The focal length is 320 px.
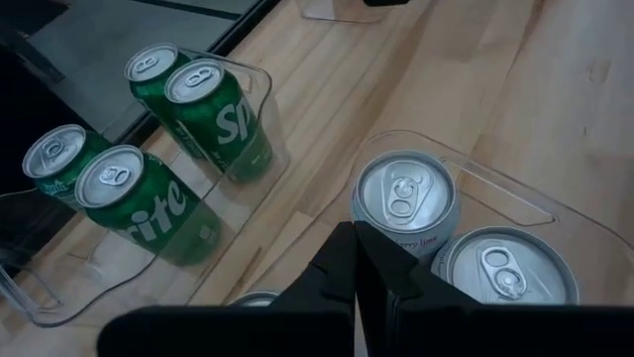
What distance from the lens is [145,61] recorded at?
0.30 meters

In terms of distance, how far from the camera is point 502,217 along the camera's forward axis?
291 mm

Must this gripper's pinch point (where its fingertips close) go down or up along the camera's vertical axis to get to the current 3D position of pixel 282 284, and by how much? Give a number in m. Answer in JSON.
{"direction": "down", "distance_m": 0.076}

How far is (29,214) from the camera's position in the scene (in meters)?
0.37

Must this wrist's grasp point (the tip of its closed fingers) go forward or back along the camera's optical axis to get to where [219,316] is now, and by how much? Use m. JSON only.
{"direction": "back", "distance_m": 0.075}

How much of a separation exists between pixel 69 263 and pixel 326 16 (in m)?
0.48

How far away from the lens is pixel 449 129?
0.35m

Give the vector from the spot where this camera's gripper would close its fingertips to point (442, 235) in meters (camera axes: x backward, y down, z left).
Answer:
(-0.065, 0.010, -0.057)

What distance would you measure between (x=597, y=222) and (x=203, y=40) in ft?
7.58

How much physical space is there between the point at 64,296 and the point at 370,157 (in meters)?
0.35

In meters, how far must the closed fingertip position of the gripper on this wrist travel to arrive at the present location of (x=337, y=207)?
0.22

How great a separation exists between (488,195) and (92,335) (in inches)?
15.76

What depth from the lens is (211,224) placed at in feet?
1.01

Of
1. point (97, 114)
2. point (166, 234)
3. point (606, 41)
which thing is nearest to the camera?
point (166, 234)

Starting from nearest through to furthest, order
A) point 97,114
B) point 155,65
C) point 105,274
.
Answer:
point 155,65
point 105,274
point 97,114

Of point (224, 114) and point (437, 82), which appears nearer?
point (224, 114)

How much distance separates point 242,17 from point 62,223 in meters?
0.40

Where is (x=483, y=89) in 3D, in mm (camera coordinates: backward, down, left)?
(-373, -107, -193)

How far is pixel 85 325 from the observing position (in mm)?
309

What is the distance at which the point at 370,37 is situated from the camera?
460mm

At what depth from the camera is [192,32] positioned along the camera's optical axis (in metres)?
2.19

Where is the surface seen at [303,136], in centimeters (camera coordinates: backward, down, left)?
(-38.6, -5.4, 1.9)

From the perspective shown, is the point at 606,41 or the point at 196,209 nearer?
the point at 196,209

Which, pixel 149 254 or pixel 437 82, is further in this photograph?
pixel 437 82

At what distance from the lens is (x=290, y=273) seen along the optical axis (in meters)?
0.30

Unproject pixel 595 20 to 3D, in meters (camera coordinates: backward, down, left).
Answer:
(-0.397, -0.201, -0.345)

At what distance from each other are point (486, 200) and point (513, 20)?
0.929 ft
